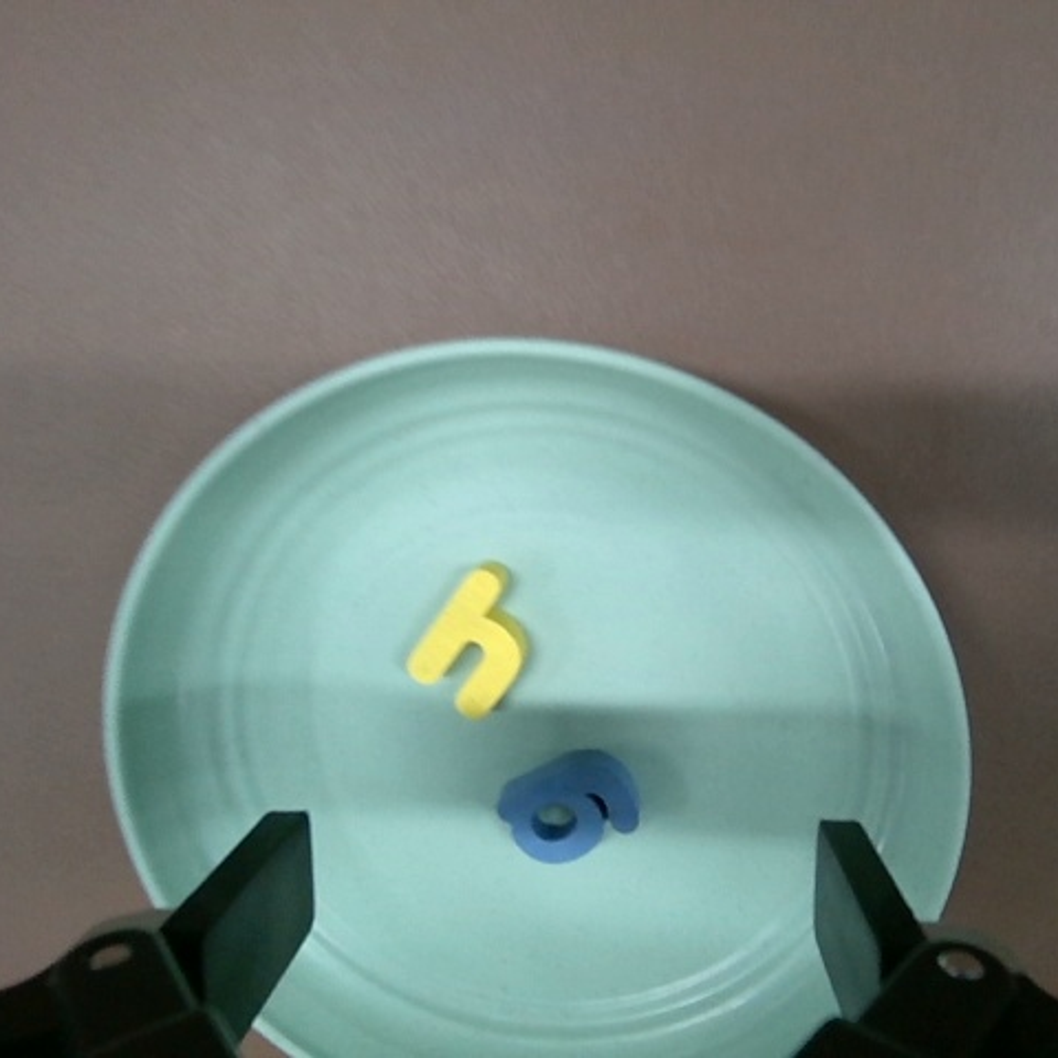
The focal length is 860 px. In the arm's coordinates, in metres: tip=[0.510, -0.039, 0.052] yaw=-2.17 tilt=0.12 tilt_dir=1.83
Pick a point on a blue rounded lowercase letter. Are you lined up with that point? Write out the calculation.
Blue rounded lowercase letter: at (565, 805)
Going straight down, the gripper lands at: (593, 753)
Error right in the picture ≈ -0.007 m
Error up in the picture ≈ -0.016 m
Picture right, in the arm's axes = (cos(yaw), sin(yaw)) = (cos(-2.17), sin(-2.17)) = (-0.564, -0.826)
Picture up, in the arm's axes = (-sin(yaw), cos(yaw)) = (0.826, -0.564)
Move = error right × picture right + error up × picture up = -0.007 × (-0.564, -0.826) + (-0.016) × (0.826, -0.564) = (-0.009, 0.015) m
Goal = tip + move = (0.510, -0.039) + (-0.009, 0.015) = (0.501, -0.024) m
Length of the move = √((-0.009)² + 0.015²) = 0.017 m
Lined up (within 0.02 m)? 0.017 < 0.02, so yes
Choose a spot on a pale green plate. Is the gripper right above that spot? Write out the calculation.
Pale green plate: at (702, 508)
Going straight down, the gripper lands at: (593, 753)
Error right in the picture ≈ 0.027 m
Error up in the picture ≈ 0.061 m
Picture right, in the arm's axes = (cos(yaw), sin(yaw)) = (cos(-2.17), sin(-2.17)) = (-0.564, -0.826)
Picture up, in the arm's axes = (-sin(yaw), cos(yaw)) = (0.826, -0.564)
Move = error right × picture right + error up × picture up = 0.027 × (-0.564, -0.826) + 0.061 × (0.826, -0.564) = (0.035, -0.057) m
Goal = tip + move = (0.510, -0.039) + (0.035, -0.057) = (0.545, -0.096) m
Length of the move = √(0.035² + (-0.057)²) = 0.067 m
Lined up (within 0.02 m)? 0.067 ≥ 0.02, so no
